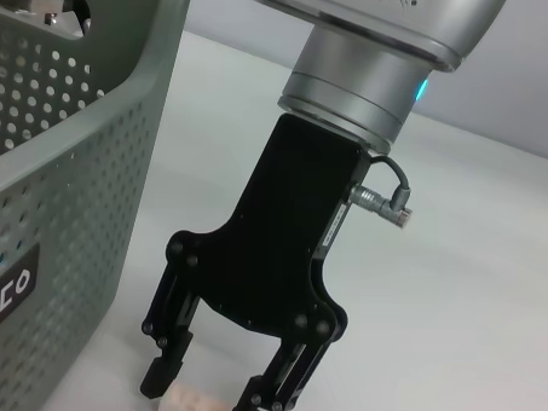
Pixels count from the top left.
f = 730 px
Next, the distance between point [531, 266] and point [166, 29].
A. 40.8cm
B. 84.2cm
A
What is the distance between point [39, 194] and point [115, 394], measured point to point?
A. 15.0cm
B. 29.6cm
A
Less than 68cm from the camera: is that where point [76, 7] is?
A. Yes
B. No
A
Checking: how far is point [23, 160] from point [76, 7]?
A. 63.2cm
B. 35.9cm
B
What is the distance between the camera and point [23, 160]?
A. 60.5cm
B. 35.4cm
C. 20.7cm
C
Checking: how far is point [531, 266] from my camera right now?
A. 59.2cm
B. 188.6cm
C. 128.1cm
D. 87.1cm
A
